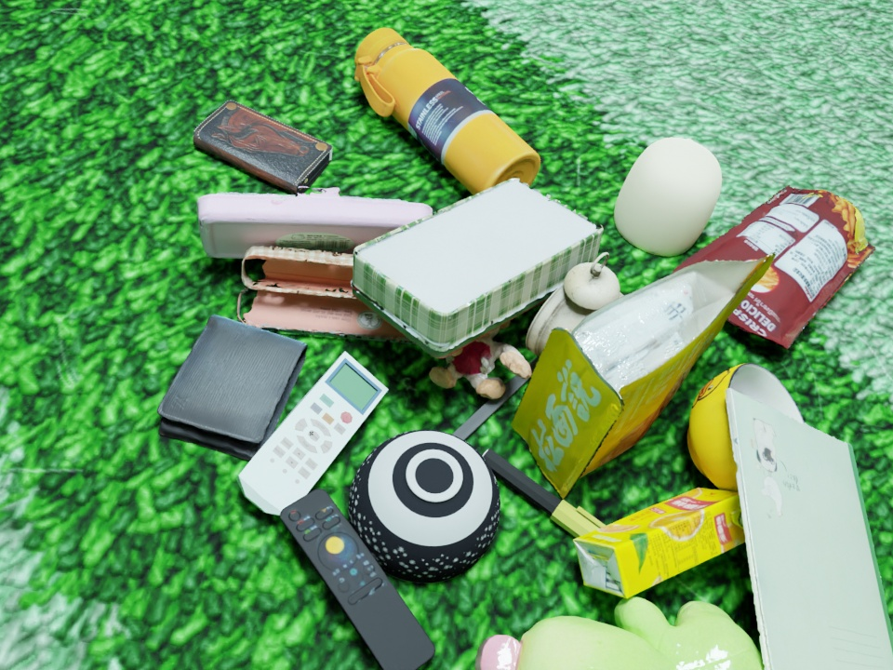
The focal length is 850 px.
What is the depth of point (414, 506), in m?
0.63
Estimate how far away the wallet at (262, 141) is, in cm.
86.3
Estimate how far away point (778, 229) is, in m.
0.85
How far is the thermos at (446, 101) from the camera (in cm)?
89.3
